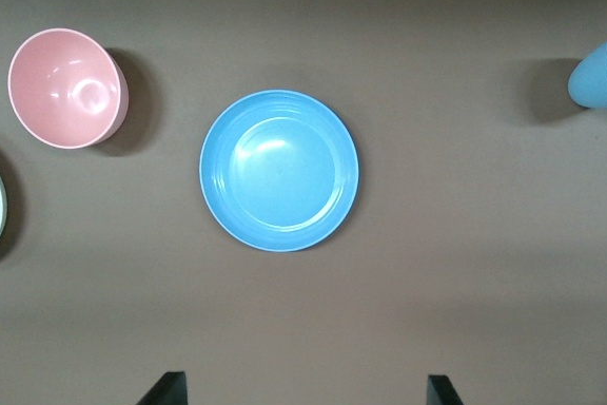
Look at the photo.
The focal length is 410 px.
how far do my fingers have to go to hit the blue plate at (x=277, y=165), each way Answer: Shift 6.2 cm to the left, 10.8 cm up and 37.2 cm forward.
